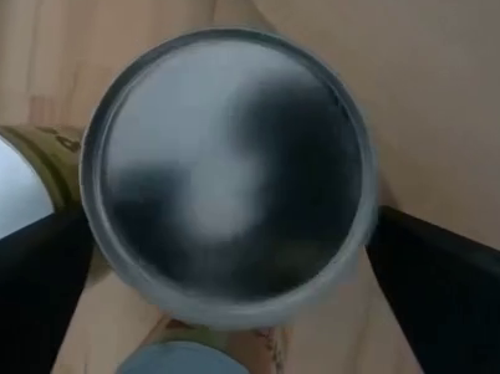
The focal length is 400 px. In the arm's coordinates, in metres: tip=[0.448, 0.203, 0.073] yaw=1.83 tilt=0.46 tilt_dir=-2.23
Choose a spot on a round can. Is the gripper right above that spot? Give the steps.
Round can: at (229, 175)
Where the gripper would land: (239, 224)
Offset right in the picture ≈ 0.002 m
Offset up in the picture ≈ 0.014 m
Picture right, in the arm's axes = (cos(yaw), sin(yaw)) = (cos(1.83), sin(1.83)) = (-0.256, 0.967)
Picture up, in the arm's axes = (-sin(yaw), cos(yaw)) = (-0.967, -0.256)
Move = offset right × picture right + offset up × picture up = 0.002 × (-0.256, 0.967) + 0.014 × (-0.967, -0.256) = (-0.014, -0.002) m
New position = tip + move = (0.448, 0.203) + (-0.014, -0.002) = (0.434, 0.201) m
Distance to move = √((-0.014)² + (-0.002)²) = 0.014 m
Lined up (within 0.02 m)? 0.014 < 0.02, so yes
